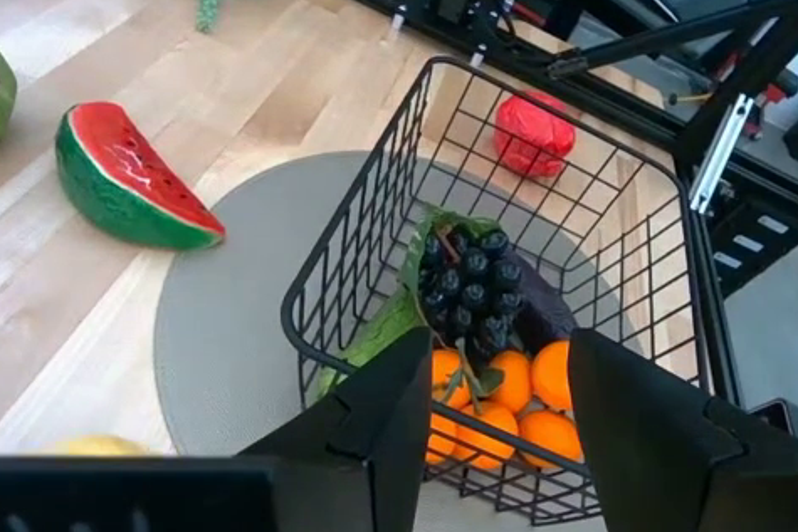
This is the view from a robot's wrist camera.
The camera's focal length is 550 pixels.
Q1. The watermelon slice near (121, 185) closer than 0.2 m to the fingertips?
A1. No.

